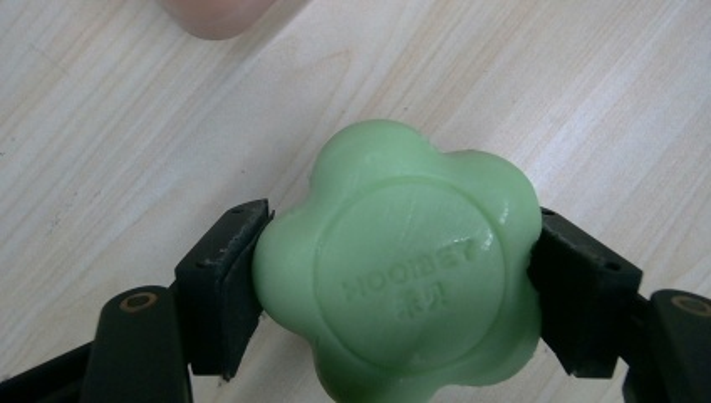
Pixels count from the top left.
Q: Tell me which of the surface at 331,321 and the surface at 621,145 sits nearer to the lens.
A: the surface at 331,321
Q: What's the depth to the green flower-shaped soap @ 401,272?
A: roughly 7.4 cm
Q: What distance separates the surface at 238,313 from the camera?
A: roughly 7.5 cm
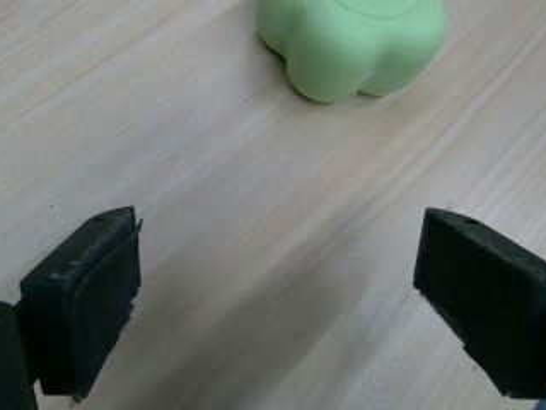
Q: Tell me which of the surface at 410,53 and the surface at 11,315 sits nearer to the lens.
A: the surface at 11,315
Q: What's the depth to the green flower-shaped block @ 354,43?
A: roughly 11.5 cm
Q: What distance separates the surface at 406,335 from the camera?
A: roughly 12.8 cm
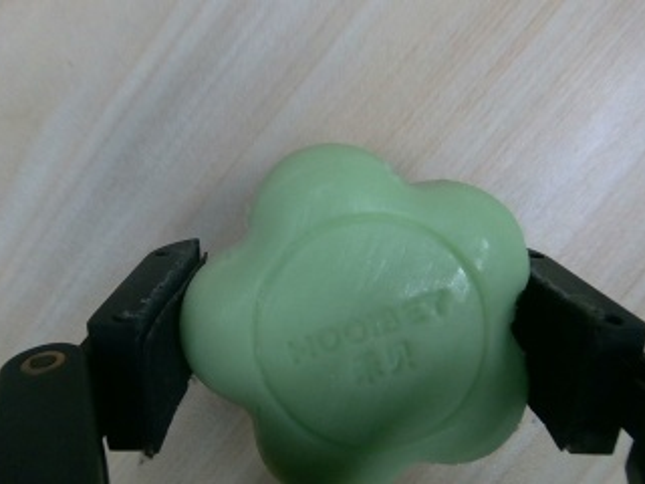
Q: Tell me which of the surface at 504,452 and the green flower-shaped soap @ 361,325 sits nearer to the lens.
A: the green flower-shaped soap @ 361,325
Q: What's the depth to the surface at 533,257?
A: roughly 9.2 cm
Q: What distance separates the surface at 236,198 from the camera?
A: roughly 11.6 cm
